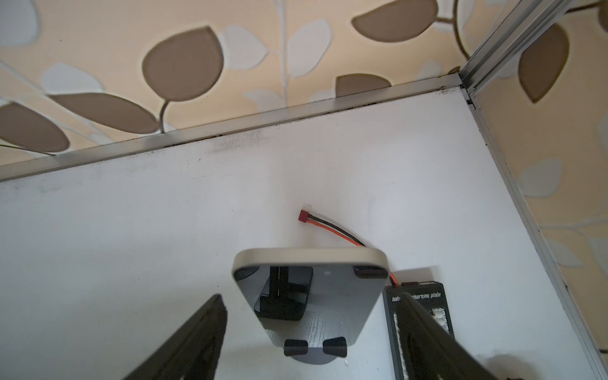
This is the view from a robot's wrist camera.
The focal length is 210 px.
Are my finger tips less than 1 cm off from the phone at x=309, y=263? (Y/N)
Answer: N.
